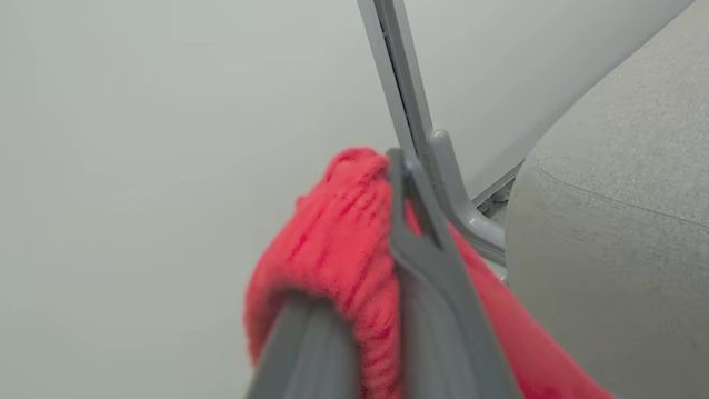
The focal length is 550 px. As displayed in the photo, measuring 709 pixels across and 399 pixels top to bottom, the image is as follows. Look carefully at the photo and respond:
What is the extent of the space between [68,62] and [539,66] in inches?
29.39

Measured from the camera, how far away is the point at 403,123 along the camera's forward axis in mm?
768

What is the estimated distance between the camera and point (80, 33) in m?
0.486

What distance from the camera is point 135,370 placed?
618 mm

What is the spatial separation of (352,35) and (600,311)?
421mm

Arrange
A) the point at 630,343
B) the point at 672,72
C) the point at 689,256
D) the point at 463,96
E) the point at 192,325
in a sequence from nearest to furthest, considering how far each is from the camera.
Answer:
1. the point at 689,256
2. the point at 630,343
3. the point at 672,72
4. the point at 192,325
5. the point at 463,96

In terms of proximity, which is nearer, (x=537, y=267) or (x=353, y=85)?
(x=537, y=267)

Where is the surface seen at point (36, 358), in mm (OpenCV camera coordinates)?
(-300, 149, 550)

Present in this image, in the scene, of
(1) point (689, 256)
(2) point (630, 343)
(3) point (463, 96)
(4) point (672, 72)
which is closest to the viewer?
(1) point (689, 256)

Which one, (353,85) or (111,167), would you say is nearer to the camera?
(111,167)

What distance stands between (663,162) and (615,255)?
0.087 metres

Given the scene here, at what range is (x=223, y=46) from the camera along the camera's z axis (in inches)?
22.40

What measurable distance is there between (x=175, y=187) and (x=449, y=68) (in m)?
0.431

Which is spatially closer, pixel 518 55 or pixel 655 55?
pixel 655 55

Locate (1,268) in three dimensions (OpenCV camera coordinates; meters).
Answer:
(-0.312, 0.060, 0.507)

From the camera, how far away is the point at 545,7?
895 mm

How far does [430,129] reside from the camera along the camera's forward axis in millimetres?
802

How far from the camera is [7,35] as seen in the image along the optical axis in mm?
453

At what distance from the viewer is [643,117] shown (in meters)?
0.479

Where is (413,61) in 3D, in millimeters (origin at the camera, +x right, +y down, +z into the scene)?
(85, -195, 743)

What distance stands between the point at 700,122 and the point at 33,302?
2.038 ft

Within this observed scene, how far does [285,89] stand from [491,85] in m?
0.393

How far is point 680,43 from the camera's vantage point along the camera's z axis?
1.881 ft
